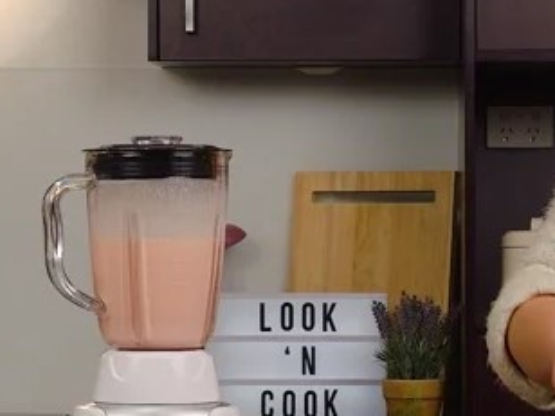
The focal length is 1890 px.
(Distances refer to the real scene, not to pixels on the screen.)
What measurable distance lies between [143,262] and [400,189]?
1.88 meters

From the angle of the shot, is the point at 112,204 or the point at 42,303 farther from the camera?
the point at 42,303

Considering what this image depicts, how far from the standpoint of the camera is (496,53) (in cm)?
308

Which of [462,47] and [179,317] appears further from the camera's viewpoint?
[462,47]

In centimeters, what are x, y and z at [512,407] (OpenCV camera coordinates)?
(39, 33, 311)

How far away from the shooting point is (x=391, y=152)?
344 centimetres

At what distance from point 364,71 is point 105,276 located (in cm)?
196

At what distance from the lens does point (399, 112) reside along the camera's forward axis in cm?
344

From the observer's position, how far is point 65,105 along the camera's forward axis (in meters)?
3.47

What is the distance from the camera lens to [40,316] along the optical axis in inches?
137

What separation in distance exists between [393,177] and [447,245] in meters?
0.16

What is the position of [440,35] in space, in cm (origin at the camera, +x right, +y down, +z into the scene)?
(27, -29, 318)

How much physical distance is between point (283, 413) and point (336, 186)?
1.57 ft

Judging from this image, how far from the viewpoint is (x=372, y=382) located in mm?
3157

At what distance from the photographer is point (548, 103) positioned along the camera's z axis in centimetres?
342

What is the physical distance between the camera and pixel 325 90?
11.3 ft

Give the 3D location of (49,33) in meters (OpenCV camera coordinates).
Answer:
(-0.42, -0.32, 3.47)

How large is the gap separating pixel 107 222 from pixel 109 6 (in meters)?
1.96

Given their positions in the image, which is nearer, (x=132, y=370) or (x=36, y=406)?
(x=132, y=370)

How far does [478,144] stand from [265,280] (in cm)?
46

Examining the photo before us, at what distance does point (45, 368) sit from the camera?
11.4 ft
